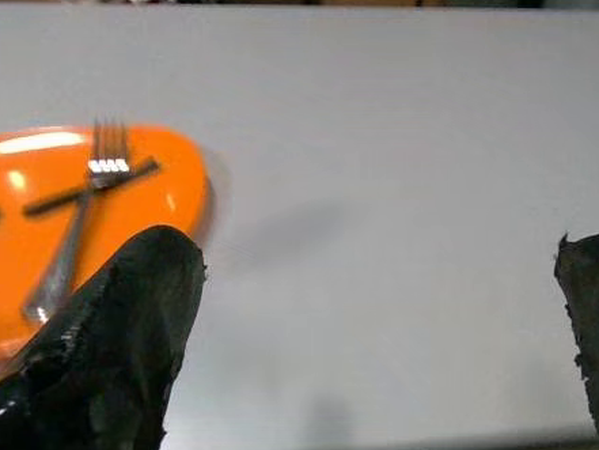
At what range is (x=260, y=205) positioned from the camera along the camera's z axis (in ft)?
1.196

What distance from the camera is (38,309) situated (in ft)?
0.910

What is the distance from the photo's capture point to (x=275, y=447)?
9.05 inches

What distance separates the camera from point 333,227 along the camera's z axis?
1.137ft

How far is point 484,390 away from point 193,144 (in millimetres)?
253

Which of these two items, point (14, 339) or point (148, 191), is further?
point (148, 191)

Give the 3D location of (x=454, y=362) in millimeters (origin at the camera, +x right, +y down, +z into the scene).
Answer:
(75, 66, 261)

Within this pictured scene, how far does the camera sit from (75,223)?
1.083 feet

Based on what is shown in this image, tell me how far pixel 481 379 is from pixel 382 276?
0.266 feet

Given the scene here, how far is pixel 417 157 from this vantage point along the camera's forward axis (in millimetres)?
420

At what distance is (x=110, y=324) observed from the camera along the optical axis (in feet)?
0.238

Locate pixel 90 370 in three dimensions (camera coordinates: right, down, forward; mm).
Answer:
(-24, 17, 67)

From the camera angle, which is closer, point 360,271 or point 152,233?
point 152,233

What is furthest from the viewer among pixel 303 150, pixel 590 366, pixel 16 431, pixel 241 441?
pixel 303 150

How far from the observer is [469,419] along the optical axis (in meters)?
0.238

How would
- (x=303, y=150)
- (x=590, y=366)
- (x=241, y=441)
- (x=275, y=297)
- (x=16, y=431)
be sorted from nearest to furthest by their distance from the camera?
(x=16, y=431), (x=590, y=366), (x=241, y=441), (x=275, y=297), (x=303, y=150)

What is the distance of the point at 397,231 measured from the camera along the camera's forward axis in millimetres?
343

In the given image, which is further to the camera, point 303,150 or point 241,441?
point 303,150

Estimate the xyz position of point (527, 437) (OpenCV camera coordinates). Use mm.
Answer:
(99, 92, 231)

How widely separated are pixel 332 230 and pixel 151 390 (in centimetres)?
27.0

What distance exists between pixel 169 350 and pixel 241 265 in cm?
23.1

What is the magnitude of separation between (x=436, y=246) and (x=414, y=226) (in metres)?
0.023

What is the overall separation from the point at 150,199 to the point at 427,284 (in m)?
0.182
